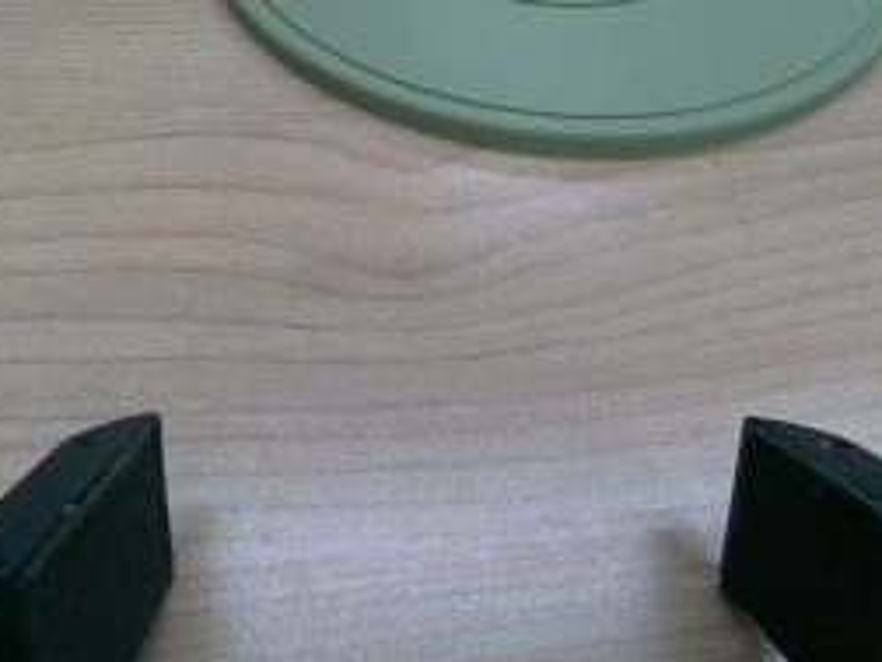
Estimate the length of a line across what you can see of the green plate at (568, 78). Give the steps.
Actual size ~ 10.4 cm
Opposite edges: (309, 77), (852, 77)
Size in pixels = 852 - 309 = 543 px
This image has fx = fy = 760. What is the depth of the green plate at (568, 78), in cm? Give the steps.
Depth = focal length * actual size / size in pixels = 760 * 10.4 / 543 = 14.6 cm
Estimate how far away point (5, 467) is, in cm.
11.0
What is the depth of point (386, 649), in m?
0.098
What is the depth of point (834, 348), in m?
0.120
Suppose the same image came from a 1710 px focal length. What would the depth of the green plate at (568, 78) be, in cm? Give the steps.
Depth = focal length * actual size / size in pixels = 1710 * 10.4 / 543 = 32.8 cm
